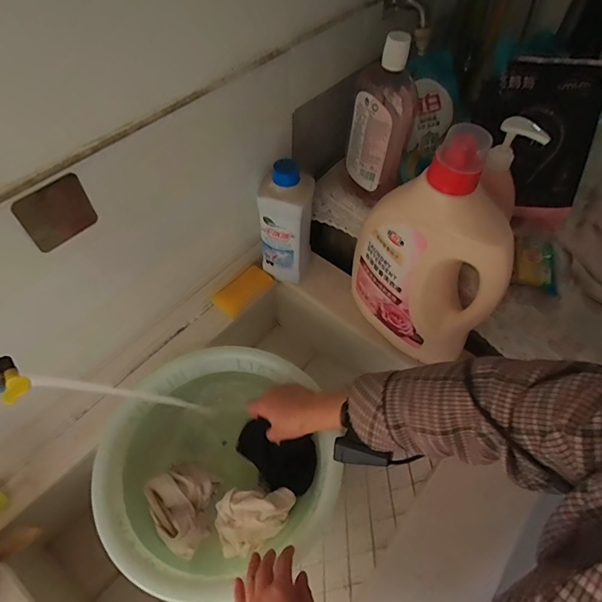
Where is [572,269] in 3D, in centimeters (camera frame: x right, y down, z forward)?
(38.4, -4.4, 58.1)

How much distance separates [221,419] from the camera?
2.247 ft

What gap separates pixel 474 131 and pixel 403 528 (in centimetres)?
49.6

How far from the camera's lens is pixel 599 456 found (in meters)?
0.272

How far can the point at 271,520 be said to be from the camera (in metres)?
0.569

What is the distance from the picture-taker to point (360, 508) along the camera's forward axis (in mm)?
577

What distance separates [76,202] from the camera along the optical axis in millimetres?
414

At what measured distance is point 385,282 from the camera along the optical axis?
1.956 feet

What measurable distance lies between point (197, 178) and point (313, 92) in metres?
0.219

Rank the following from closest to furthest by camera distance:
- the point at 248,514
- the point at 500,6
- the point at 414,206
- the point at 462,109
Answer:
the point at 414,206, the point at 248,514, the point at 462,109, the point at 500,6

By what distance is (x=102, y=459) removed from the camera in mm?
546

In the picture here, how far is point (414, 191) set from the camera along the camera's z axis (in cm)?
48.8

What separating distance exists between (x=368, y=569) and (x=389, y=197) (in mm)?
480

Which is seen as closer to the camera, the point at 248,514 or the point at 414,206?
the point at 414,206

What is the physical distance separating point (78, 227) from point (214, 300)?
0.984ft

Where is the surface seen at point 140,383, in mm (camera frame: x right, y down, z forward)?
(-246, 126, 629)

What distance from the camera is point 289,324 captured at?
82.8 centimetres

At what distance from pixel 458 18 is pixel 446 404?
0.751 m

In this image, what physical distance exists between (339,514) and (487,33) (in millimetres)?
869

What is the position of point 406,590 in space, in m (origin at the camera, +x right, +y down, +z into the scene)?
(0.130, 0.357, 0.505)

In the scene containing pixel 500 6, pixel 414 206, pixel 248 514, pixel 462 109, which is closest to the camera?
pixel 414 206

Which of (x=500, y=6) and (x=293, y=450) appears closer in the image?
(x=293, y=450)

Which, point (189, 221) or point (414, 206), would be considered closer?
point (414, 206)
